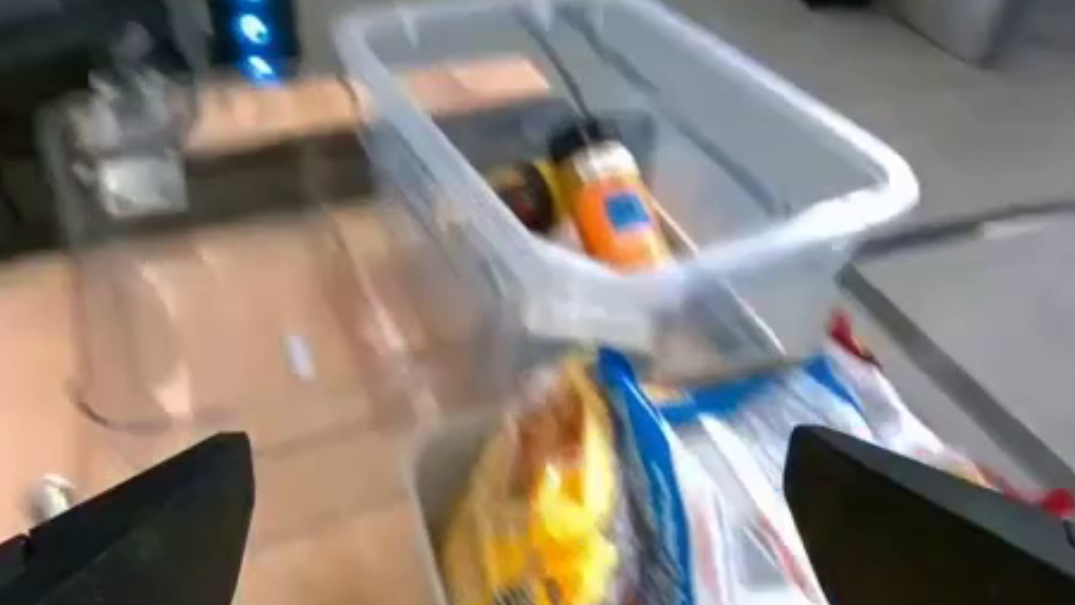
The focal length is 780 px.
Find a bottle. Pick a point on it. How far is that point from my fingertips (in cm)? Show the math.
Where the fingertips would meet: at (540, 471), depth ~ 10.9 cm
Bottle: at (604, 194), depth ~ 46.0 cm
Ahead = object depth - fingertip depth = 46.0 - 10.9 = 35.1 cm
Right of the fingertips ~ 7.2 cm
Down from the fingertips ~ -10.4 cm
Total distance = sqrt(ahead**2 + right**2 + down**2) = sqrt(35.1**2 + 7.2**2 + (-10.4)**2) = 37.3 cm
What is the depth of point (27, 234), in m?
0.480
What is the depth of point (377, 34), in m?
0.408
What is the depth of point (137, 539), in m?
0.074
